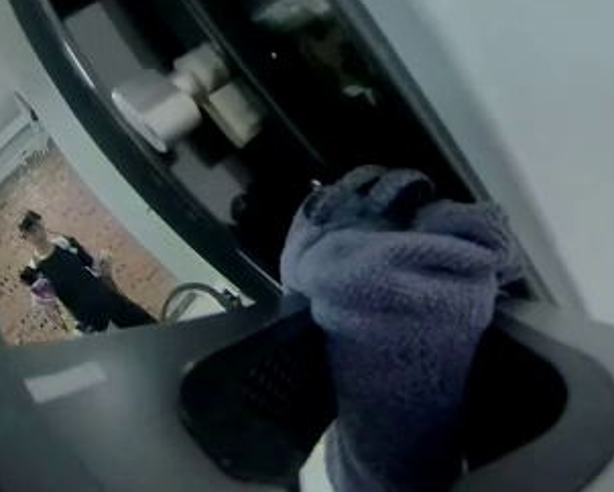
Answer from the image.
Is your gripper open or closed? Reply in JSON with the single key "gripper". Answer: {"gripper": "closed"}
How far is pixel (303, 287) from where the picture was taken (centimeters)? Answer in a sentence. Answer: Seen from the camera, pixel (303, 287) lies at a depth of 10.0 centimetres.
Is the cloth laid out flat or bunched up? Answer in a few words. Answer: Bunched up
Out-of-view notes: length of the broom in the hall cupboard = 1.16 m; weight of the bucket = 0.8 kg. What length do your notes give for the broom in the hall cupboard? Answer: The notes give the broom's length as 1.16 m.
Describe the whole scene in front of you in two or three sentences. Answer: A bluish-grey cloth is bunched up in the foreground, up against a dark, glossy surface with a pale panel to the right. A silvery-white rounded object shows up against the dark area near the top. At the left, a person in dark clothes stands on a reddish-brown, speckled floor.
